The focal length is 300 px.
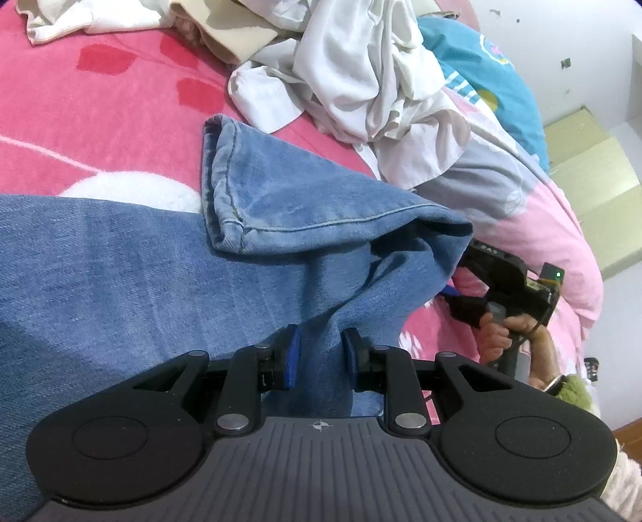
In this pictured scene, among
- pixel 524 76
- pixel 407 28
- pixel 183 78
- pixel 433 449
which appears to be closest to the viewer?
pixel 433 449

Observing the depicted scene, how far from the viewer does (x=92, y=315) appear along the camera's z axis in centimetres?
9.0

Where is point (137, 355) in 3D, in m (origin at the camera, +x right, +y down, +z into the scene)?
(-0.075, 0.037, 0.101)

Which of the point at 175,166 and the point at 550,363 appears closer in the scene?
the point at 175,166

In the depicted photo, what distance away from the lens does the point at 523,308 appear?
0.927ft

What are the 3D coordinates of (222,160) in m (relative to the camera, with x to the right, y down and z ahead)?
(-0.058, -0.060, 0.160)

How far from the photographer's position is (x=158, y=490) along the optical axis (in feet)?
0.12

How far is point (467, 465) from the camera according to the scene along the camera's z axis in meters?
0.04

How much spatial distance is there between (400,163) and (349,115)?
115 mm

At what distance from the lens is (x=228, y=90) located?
214 millimetres

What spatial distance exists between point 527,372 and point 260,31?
0.42 m

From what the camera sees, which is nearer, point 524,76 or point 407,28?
point 407,28

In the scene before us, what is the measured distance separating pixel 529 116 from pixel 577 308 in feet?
1.39

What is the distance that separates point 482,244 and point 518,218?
0.436 ft

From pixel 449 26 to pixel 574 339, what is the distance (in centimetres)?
69.4

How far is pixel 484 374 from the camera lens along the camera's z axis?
76 millimetres

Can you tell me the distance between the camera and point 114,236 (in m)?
0.11

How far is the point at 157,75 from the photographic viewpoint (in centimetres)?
16.6

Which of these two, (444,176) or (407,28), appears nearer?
(407,28)

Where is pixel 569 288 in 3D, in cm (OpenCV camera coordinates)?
(44.7, 4.3, 40.6)

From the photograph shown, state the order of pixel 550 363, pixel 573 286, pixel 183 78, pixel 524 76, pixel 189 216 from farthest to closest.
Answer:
pixel 524 76 > pixel 573 286 > pixel 550 363 > pixel 183 78 > pixel 189 216

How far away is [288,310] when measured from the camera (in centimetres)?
16.3

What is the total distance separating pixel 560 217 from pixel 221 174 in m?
0.51
